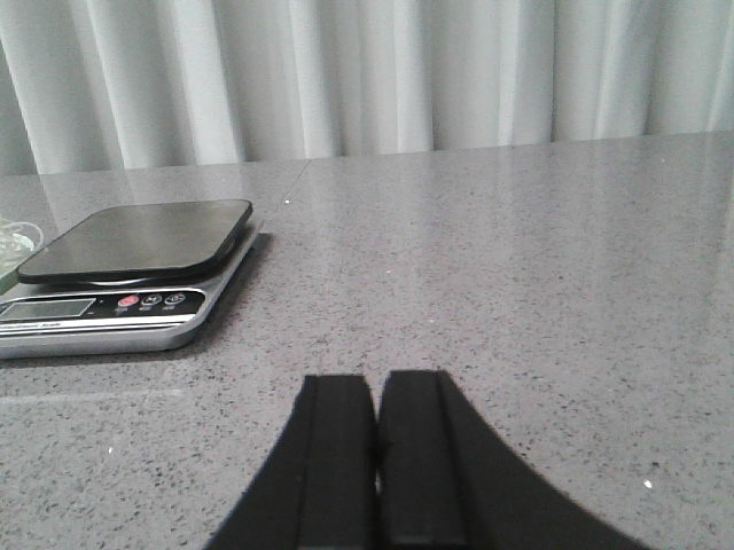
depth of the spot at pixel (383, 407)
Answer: 3.8 inches
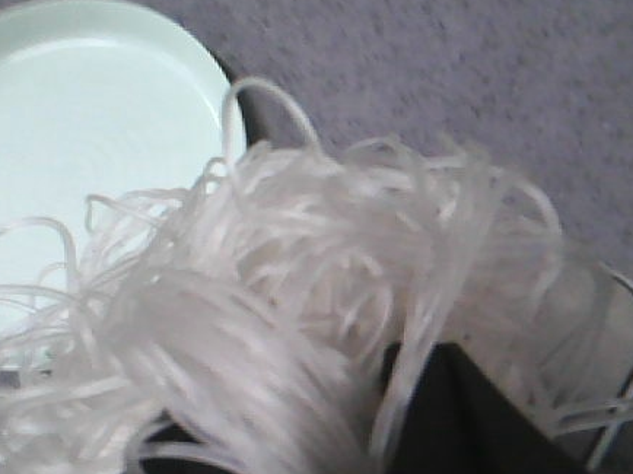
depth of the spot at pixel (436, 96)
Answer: 13.9 inches
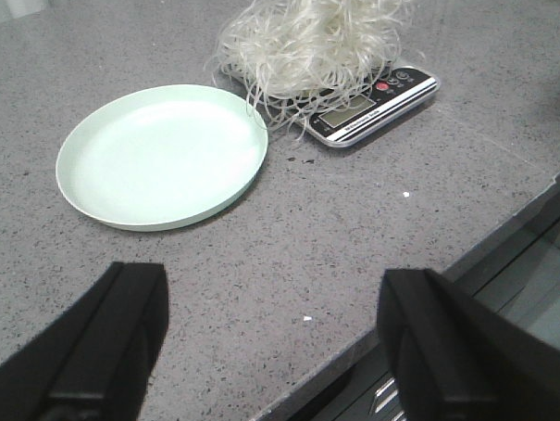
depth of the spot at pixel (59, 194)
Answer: 15.6 inches
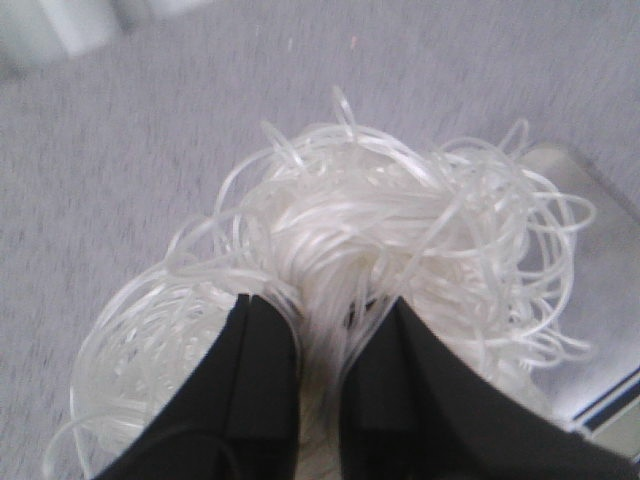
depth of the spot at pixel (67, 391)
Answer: 12.4 inches
